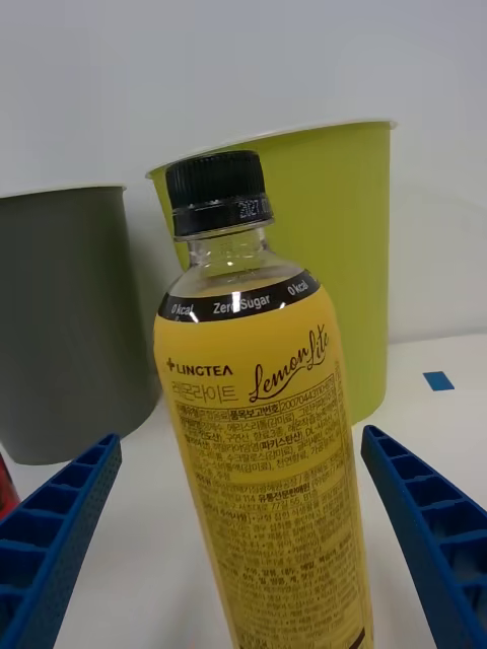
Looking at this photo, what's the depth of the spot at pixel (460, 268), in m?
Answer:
Around 0.449 m.
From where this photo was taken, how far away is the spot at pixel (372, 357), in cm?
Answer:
It's 33.5 cm away.
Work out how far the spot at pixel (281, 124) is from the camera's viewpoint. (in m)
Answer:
It's about 0.411 m away.
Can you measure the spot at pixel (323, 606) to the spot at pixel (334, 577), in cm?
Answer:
Roughly 1.1 cm in a straight line.
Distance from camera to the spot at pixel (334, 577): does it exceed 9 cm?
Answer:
yes
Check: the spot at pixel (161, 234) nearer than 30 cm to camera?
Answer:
no
